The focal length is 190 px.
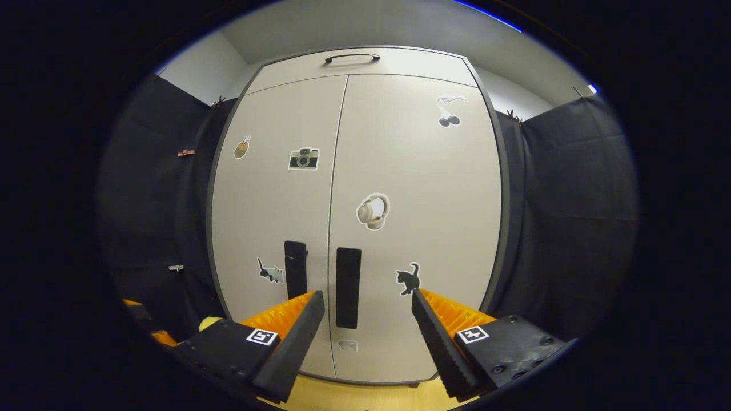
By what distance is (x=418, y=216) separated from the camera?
237 millimetres

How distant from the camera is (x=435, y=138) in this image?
0.235 meters

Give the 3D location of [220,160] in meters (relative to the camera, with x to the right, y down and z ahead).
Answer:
(-0.303, -0.117, 0.274)

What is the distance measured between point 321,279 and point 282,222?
0.374ft

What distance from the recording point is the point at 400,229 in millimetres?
239

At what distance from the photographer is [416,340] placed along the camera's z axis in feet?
0.776

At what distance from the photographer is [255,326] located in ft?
0.240

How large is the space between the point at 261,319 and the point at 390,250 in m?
0.187

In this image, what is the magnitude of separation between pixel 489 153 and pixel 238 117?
1.595ft

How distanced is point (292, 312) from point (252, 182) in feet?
0.826

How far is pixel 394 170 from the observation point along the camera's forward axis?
24.1cm

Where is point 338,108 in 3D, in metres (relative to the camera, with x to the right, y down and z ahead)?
(-0.044, -0.184, 0.249)

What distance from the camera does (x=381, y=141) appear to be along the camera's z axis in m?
0.243

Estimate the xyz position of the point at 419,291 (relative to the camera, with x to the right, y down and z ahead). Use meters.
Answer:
(0.046, 0.080, 0.139)

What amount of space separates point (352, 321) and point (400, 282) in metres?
0.095

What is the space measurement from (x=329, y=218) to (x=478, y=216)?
21.4cm

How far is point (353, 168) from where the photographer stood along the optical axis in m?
0.246

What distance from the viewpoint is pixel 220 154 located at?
0.901 ft
